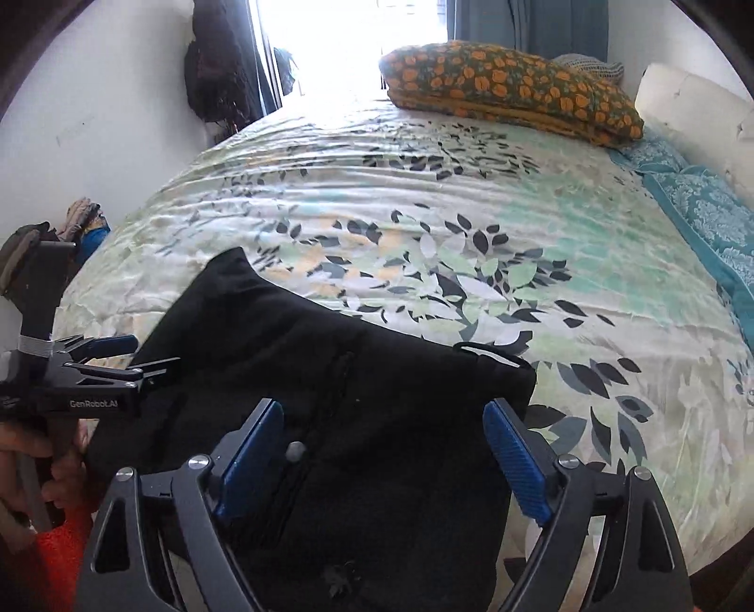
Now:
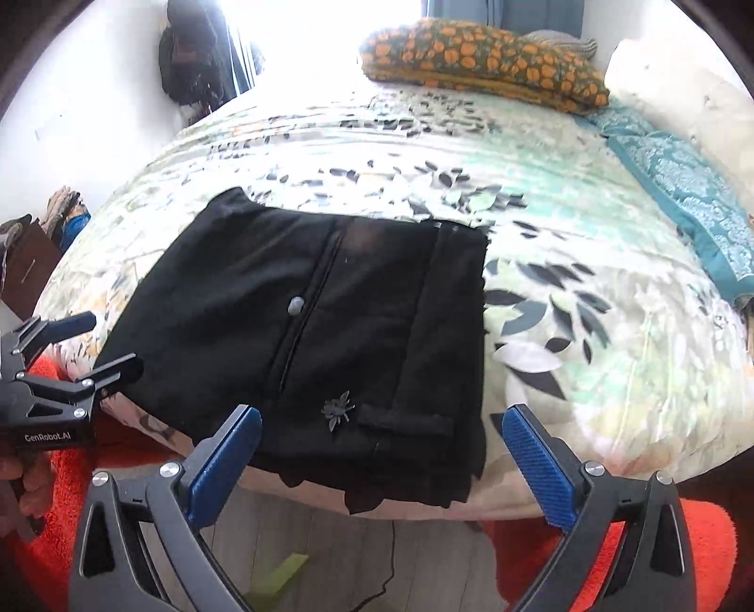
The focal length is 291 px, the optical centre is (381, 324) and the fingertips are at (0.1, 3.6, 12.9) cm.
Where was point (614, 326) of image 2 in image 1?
[652, 436]
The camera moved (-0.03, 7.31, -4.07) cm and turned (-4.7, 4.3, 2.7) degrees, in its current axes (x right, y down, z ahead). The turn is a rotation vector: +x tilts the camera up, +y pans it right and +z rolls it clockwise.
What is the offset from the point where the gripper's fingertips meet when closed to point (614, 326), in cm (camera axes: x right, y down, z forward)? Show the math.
Match in image 1: (652, 436)
Lens distortion: too large to triangulate
Depth: about 22.4 cm
Right of the camera: about 23.5 cm
Down from the camera: about 0.2 cm
From the fingertips = (right, down, depth) - fingertips = (23.5, 0.2, 22.4) - (0.1, 3.6, 12.9) = (23.4, -3.4, 9.5) cm
Between the fingers? no
